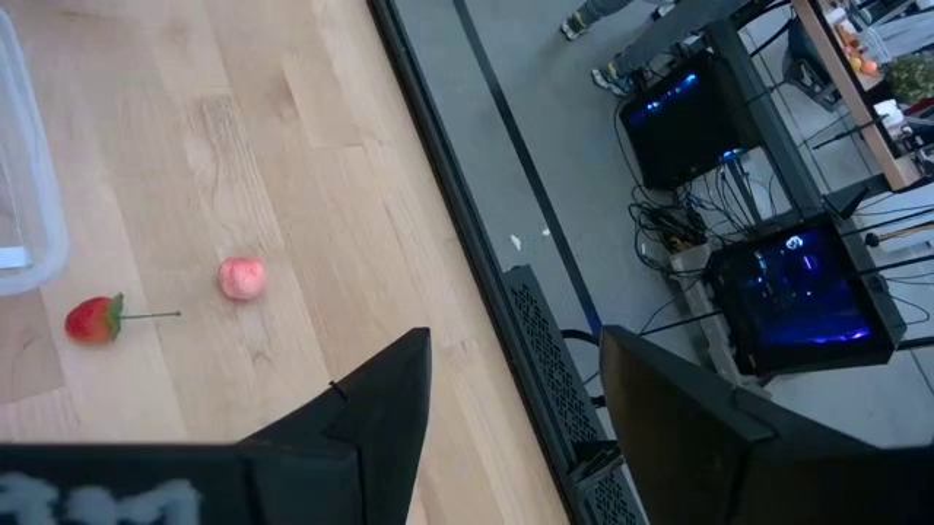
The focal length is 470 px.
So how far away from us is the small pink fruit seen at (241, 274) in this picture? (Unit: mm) 308 mm from the camera.
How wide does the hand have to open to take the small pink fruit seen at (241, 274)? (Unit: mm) That'd be about 30 mm.
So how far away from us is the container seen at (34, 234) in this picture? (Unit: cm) Maybe 23.4 cm.
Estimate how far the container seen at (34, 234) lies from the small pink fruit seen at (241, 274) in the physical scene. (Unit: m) Somewhere around 0.104 m.
